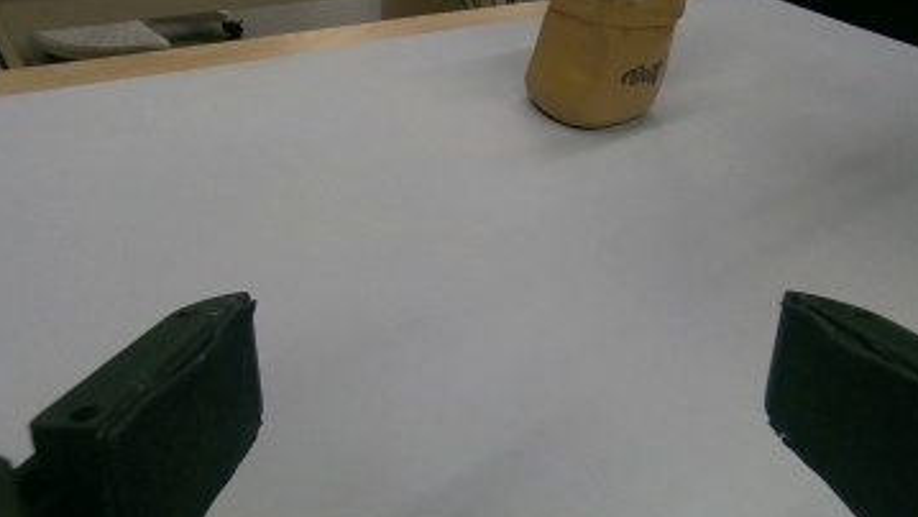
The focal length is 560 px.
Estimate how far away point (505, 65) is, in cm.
40.0
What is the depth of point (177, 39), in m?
1.863
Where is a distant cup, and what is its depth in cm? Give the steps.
Location: (602, 52)
Endpoints: (542, 25), (665, 62)
Apparent size = sqrt((665 - 542)^2 + (62 - 25)^2) = 128 px
Physical size ≈ 7.4 cm
Depth = focal length * physical size / apparent size = 560 * 7.4 / 128 = 32.4 cm
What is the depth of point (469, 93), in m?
0.359
